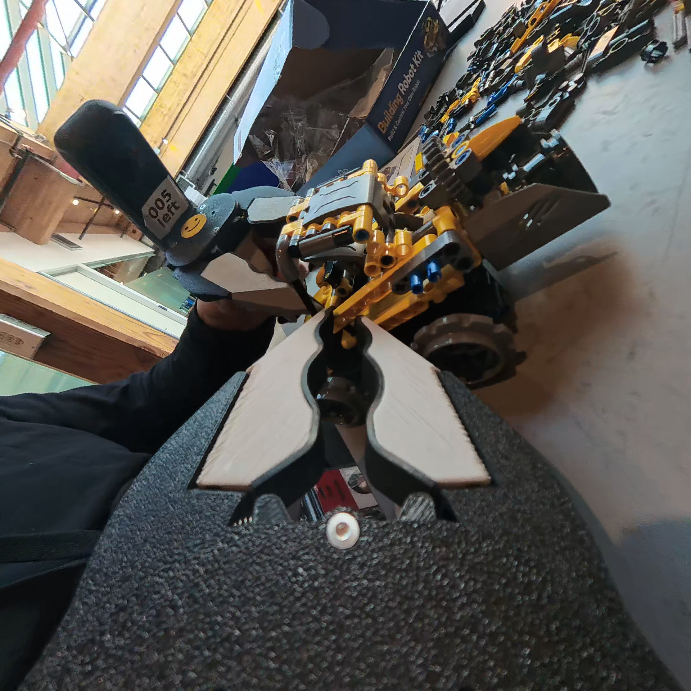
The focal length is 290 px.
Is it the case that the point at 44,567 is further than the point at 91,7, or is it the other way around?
the point at 91,7

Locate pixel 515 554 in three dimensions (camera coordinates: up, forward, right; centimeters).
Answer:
(-3.5, 4.9, 2.9)

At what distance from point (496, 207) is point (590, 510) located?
0.10 metres

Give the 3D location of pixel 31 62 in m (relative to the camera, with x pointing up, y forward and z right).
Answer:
(3.832, 3.925, -4.247)

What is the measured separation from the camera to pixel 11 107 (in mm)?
3767

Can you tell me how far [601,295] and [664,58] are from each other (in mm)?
135

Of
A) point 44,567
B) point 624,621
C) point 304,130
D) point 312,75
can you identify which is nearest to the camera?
point 624,621

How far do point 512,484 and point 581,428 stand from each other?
0.166ft

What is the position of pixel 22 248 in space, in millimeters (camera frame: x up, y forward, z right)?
(1297, 3878, -4316)

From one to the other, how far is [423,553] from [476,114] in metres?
0.33

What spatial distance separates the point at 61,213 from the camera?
4.23m

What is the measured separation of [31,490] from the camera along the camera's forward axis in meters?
0.22

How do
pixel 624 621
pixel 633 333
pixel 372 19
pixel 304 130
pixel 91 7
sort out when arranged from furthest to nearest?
pixel 91 7 → pixel 304 130 → pixel 372 19 → pixel 633 333 → pixel 624 621

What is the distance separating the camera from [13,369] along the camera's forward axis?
292.2 centimetres

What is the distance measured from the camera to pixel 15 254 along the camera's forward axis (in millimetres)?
3648

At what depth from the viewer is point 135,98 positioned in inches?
195.98

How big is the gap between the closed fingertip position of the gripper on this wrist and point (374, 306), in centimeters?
2.5

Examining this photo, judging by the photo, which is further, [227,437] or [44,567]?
[44,567]

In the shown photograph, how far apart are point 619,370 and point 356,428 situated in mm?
125

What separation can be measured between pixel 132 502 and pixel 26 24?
629.0cm

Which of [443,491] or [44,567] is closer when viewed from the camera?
[443,491]

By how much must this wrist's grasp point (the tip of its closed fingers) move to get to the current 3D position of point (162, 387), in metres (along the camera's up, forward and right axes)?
(-0.068, 0.215, -0.231)

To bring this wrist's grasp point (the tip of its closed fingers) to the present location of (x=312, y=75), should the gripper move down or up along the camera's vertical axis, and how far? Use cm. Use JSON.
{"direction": "up", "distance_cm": 37.0}

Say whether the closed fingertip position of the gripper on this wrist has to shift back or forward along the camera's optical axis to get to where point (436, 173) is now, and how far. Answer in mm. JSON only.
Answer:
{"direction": "back", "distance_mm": 41}

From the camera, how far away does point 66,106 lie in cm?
374.0

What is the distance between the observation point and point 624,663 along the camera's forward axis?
0.04m

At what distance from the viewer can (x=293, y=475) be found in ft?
0.22
